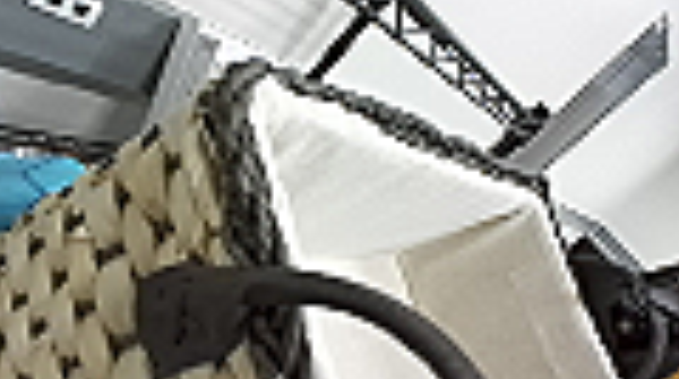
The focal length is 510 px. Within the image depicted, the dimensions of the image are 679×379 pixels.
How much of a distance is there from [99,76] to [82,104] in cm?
6.4

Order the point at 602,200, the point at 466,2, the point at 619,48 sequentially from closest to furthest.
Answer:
the point at 466,2 → the point at 619,48 → the point at 602,200

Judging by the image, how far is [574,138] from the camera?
78.86 inches

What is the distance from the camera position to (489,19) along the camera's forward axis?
1087 mm

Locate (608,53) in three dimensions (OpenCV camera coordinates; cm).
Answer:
(82.9, -41.9, 152.1)

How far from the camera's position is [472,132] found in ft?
4.478

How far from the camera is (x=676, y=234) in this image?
134.01 inches

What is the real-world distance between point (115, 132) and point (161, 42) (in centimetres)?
16.5

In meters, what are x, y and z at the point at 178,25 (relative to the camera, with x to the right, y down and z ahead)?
(-0.200, -0.204, 0.660)

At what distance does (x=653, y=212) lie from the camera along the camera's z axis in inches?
137.76

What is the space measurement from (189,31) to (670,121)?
2.751 metres

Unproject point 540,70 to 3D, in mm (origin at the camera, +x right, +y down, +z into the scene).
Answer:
(560, -331, 1388)

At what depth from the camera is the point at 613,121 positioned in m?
2.095

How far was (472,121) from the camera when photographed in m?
1.321

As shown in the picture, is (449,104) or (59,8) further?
(449,104)

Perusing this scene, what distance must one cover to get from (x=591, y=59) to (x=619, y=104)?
0.557 meters

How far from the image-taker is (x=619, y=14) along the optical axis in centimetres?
135.9

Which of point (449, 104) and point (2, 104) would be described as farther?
point (449, 104)

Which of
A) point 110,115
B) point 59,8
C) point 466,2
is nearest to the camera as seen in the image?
point 59,8

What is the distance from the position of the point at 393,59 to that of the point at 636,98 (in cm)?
153.0

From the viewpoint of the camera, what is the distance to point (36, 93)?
652 millimetres

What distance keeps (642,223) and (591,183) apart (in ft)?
3.747

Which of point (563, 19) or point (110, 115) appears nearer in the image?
point (110, 115)
